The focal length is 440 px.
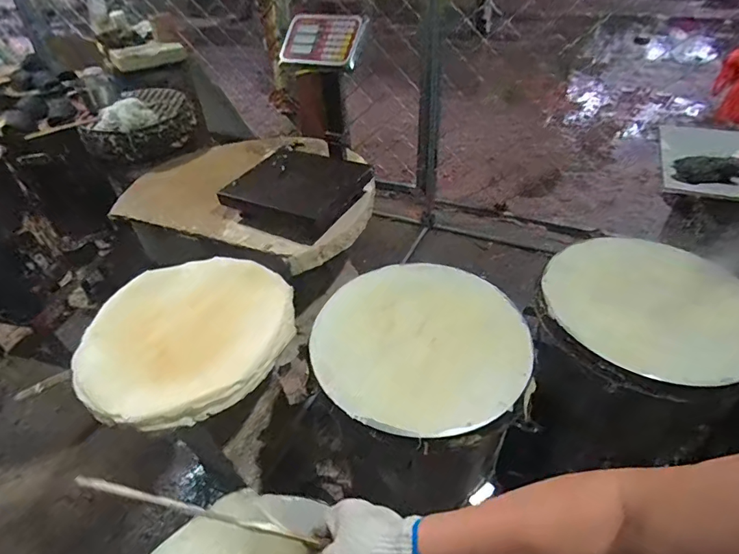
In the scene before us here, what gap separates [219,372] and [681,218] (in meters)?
1.171

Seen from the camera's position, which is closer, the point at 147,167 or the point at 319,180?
the point at 319,180

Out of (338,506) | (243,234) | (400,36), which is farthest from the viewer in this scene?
(400,36)

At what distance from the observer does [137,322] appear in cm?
85.1

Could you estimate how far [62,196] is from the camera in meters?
2.036

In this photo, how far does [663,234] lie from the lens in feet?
3.990

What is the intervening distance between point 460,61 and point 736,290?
1894mm

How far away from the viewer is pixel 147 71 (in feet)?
7.109

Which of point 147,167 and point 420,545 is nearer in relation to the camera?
point 420,545

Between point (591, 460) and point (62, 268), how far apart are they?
2.089m

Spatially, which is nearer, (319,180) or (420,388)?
(420,388)

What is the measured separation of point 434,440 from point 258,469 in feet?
1.851

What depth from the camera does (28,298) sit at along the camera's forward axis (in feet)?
5.814

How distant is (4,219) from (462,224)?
7.095 feet

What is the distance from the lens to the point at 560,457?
954 millimetres

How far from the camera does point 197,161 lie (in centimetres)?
173.1

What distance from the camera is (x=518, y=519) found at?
39.2 cm

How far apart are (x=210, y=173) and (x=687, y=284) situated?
4.918 ft

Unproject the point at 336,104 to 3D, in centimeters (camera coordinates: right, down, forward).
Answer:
(-9.9, -51.1, 130.2)

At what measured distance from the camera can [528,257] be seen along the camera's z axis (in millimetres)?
2441

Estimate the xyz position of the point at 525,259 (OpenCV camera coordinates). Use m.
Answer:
(0.866, -0.099, 2.446)

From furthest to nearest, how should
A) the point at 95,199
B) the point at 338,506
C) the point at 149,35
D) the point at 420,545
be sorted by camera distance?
the point at 149,35, the point at 95,199, the point at 338,506, the point at 420,545

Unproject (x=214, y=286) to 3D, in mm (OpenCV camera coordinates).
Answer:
(-326, 20, 930)
